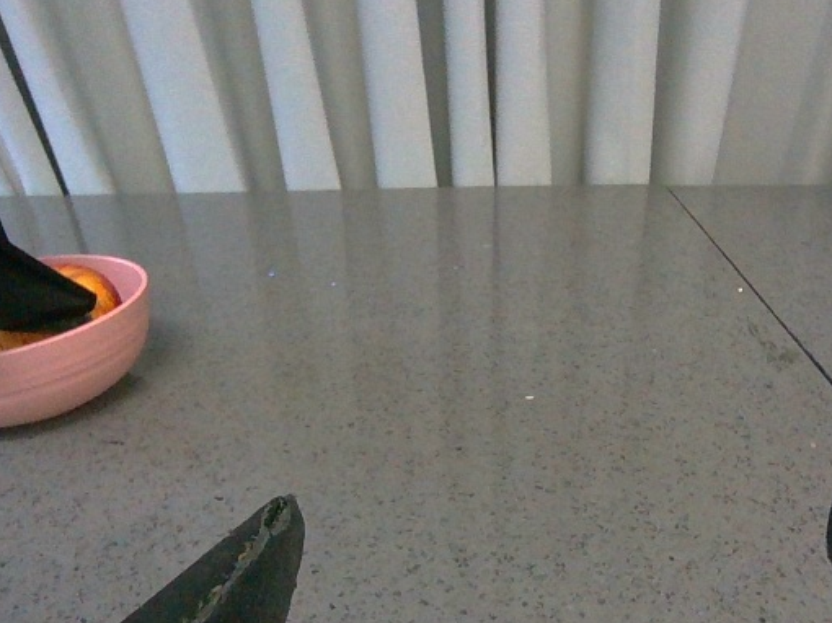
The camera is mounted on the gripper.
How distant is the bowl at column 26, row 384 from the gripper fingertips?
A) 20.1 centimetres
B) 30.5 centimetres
B
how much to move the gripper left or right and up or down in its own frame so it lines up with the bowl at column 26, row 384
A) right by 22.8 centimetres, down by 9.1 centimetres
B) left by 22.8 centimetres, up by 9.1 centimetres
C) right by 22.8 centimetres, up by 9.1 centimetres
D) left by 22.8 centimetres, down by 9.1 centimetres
D
